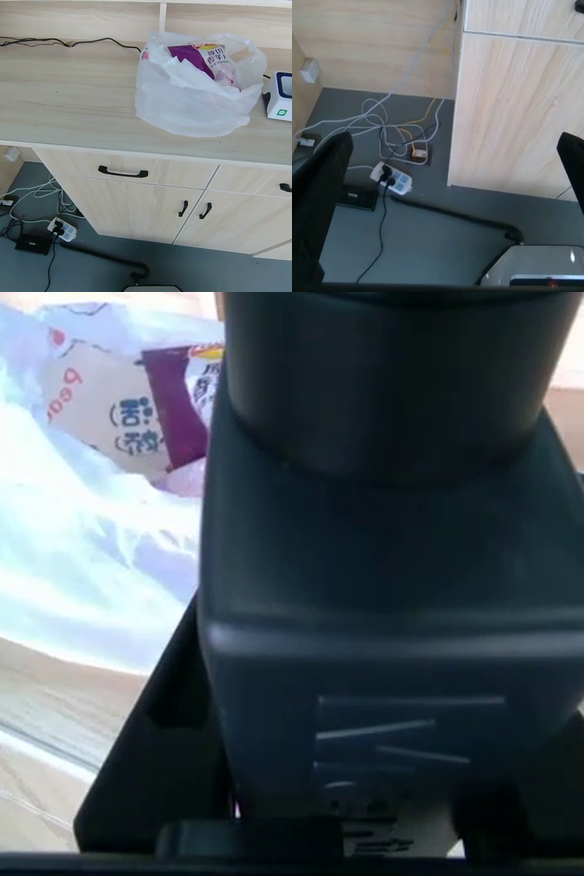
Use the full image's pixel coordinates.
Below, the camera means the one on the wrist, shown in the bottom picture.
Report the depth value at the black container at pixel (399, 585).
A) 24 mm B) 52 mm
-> B
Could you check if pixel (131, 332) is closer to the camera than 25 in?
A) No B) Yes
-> B
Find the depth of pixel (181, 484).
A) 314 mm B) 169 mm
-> A
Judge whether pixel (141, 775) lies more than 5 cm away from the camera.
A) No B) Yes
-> B
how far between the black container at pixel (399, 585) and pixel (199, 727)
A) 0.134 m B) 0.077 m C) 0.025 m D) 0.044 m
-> D
